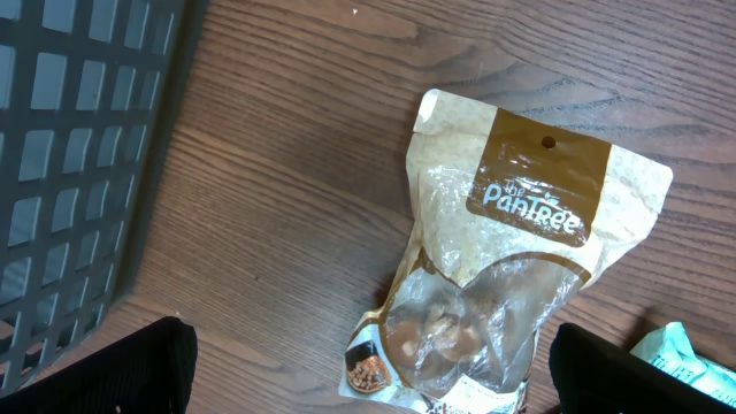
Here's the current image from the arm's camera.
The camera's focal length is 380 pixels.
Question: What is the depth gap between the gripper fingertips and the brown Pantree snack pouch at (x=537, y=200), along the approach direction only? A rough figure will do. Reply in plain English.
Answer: Along where the gripper points, the separation between its tips and the brown Pantree snack pouch at (x=537, y=200) is 5 in.

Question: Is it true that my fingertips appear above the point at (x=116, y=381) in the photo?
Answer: Yes.

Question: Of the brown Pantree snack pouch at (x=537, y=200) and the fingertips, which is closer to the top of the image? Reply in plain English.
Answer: The brown Pantree snack pouch at (x=537, y=200) is nearer the top of the image than the fingertips.

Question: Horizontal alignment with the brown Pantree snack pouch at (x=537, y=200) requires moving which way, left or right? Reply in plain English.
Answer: Compared with the jaws, the brown Pantree snack pouch at (x=537, y=200) is off to the right.

